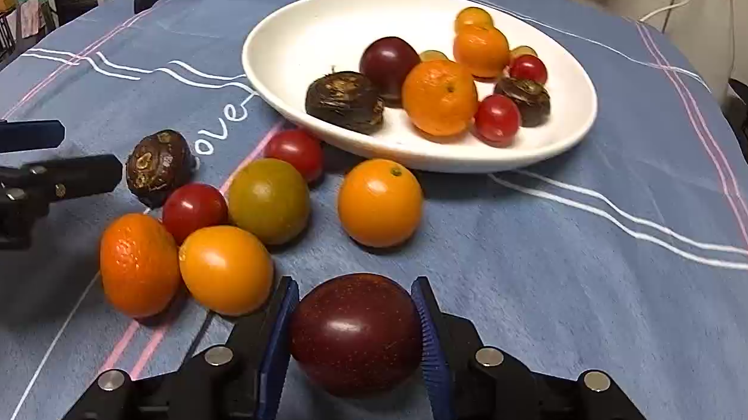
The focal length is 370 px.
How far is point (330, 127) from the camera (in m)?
0.17
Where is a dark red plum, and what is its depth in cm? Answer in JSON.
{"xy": [356, 334], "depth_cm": 9.2}
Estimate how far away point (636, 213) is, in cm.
17.9
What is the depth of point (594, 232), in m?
0.17
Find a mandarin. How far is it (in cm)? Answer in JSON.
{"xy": [137, 265], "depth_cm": 11.9}
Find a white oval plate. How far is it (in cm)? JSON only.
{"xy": [293, 38], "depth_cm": 27.8}
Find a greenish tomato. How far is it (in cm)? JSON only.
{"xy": [269, 200], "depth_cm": 14.7}
